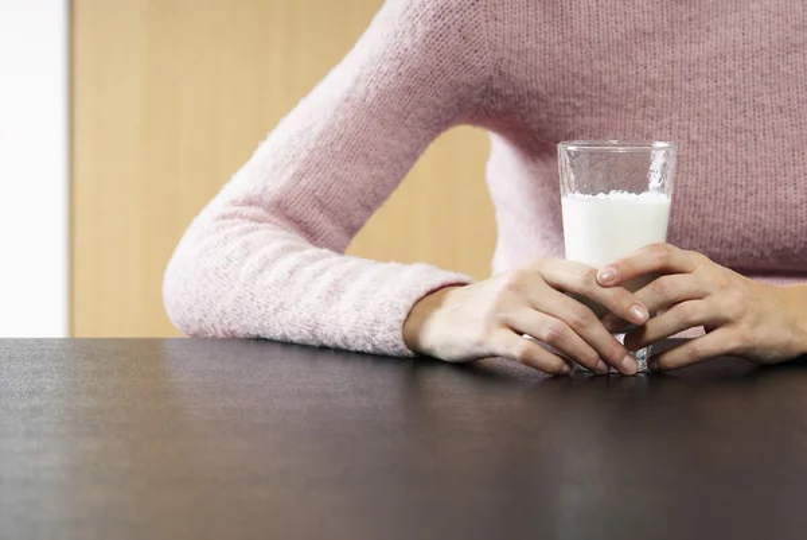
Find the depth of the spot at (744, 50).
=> 140.2cm
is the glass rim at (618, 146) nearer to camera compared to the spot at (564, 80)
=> yep
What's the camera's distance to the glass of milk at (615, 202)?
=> 107.5cm
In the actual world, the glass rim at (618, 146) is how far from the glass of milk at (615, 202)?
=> 3.6cm
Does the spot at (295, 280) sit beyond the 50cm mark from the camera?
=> yep
